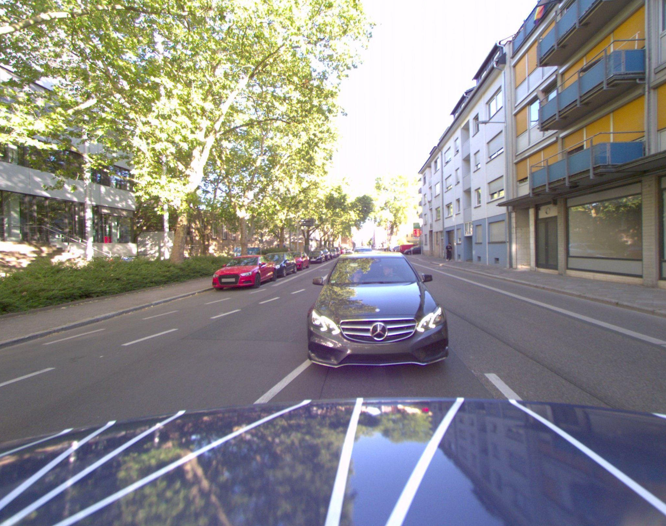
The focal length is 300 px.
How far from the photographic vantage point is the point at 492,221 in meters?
19.0

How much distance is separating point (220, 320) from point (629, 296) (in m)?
11.2

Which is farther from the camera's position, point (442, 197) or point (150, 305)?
point (442, 197)

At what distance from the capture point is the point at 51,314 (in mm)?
9006

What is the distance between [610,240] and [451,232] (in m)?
18.2

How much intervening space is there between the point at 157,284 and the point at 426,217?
36034 mm

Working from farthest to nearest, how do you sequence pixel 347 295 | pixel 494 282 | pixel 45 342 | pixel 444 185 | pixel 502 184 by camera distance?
pixel 444 185, pixel 502 184, pixel 494 282, pixel 45 342, pixel 347 295

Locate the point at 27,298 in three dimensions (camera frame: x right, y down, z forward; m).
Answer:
(-8.16, 0.92, 8.94)

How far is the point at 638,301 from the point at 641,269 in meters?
2.25

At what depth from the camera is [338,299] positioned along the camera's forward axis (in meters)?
4.49

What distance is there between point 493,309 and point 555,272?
8.16 metres

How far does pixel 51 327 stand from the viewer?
7.71 meters

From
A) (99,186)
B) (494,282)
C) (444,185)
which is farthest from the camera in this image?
(444,185)

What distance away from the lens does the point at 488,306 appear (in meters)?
7.88

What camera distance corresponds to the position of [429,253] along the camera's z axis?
39298mm

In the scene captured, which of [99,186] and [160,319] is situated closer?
[160,319]

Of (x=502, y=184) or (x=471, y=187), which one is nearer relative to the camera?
(x=502, y=184)

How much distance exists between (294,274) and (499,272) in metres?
12.5

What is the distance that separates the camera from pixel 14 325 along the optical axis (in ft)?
26.1

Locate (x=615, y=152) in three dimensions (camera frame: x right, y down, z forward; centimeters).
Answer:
(861, -336, 808)

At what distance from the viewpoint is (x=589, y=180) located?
28.9 ft

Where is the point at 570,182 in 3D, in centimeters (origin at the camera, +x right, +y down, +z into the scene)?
(835, -281, 951)

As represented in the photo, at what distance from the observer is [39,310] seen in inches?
348
